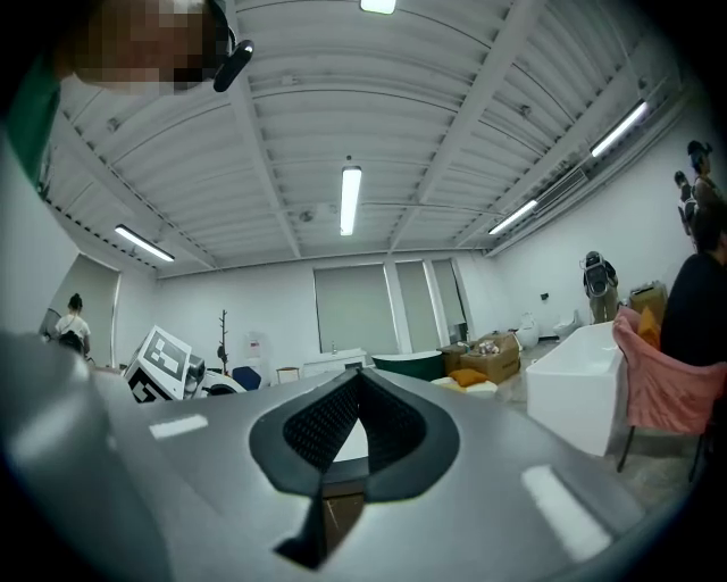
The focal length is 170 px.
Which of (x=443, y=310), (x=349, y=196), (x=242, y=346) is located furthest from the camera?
(x=443, y=310)

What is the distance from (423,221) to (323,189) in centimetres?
190.7

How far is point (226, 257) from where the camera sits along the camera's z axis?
296.4 centimetres

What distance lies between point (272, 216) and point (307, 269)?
4.527 feet

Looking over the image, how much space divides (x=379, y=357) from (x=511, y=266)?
4121mm

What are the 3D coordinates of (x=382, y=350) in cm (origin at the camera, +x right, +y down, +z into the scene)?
(42.7, 128.4, 328.0)

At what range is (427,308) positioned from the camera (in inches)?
143.66

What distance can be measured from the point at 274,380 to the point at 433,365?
283.0 centimetres

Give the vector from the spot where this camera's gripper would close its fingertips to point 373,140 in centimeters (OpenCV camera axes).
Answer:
(13.1, -150.2, 130.5)

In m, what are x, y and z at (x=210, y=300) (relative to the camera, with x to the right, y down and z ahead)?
(-3.071, 0.301, 2.868)

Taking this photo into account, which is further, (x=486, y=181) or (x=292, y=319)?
(x=292, y=319)

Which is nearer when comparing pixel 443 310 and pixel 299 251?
pixel 299 251

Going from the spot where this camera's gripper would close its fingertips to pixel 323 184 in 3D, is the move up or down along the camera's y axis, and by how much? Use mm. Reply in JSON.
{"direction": "up", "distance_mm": 1276}

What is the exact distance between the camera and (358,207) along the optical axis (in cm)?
239.8

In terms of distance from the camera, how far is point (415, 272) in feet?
12.63

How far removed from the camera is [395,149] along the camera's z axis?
5.053 ft

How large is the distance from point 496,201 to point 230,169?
13.200 ft

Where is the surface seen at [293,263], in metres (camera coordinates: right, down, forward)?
(-1.383, -0.472, 3.406)

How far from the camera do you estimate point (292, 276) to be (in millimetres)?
3328

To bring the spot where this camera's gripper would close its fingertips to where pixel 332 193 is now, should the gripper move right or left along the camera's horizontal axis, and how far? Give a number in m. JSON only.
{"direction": "left", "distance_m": 0.358}

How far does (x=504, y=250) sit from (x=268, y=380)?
20.631 feet

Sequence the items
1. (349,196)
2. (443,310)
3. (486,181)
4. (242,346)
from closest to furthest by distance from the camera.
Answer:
1. (349,196)
2. (486,181)
3. (242,346)
4. (443,310)

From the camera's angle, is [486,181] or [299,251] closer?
[486,181]

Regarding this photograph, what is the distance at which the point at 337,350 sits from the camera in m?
3.15

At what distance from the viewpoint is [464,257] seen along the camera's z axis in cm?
404.7

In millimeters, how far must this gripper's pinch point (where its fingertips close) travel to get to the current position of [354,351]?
3017

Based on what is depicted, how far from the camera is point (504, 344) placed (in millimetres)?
2050
